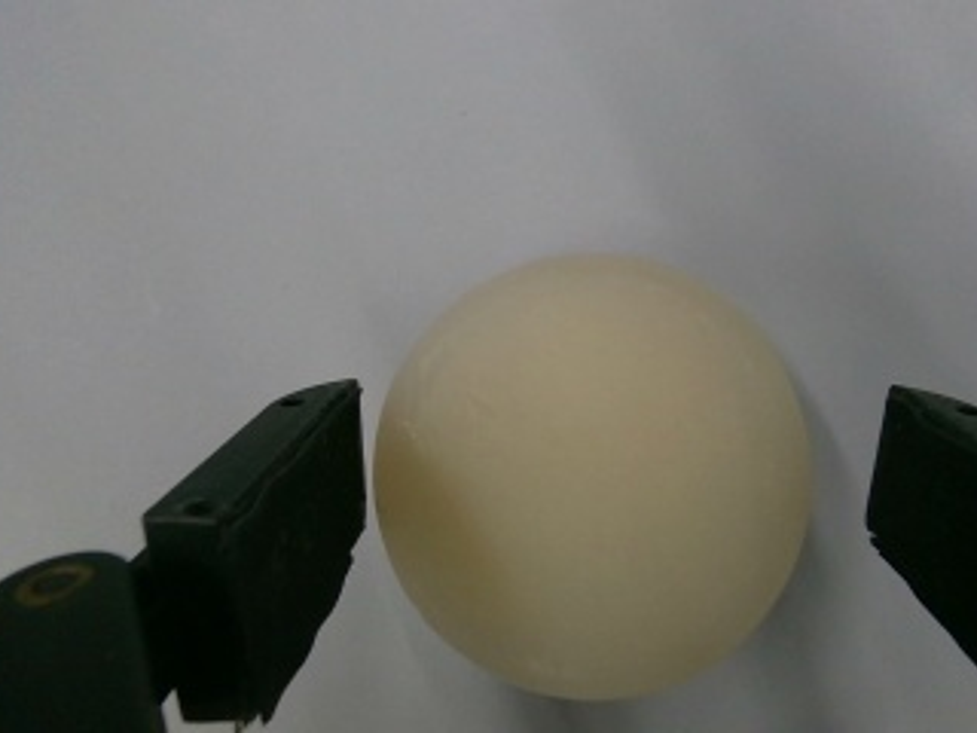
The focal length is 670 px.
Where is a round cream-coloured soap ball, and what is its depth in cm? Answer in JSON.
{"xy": [590, 465], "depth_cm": 9.6}
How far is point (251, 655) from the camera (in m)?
0.07
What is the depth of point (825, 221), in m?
0.13
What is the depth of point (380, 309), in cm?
13.4
